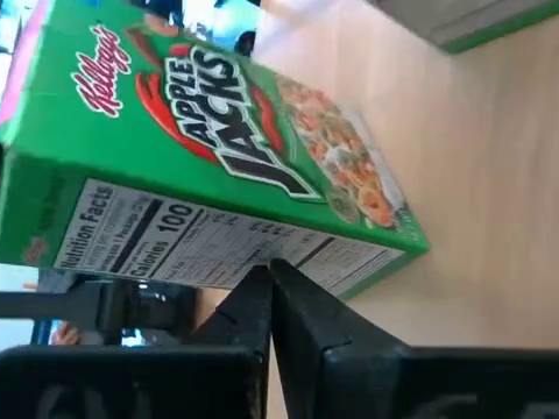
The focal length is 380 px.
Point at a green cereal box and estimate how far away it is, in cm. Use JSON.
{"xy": [186, 169], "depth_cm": 8.7}
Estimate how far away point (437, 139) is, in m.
0.128
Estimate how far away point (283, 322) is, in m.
0.083
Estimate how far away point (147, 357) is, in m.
0.034
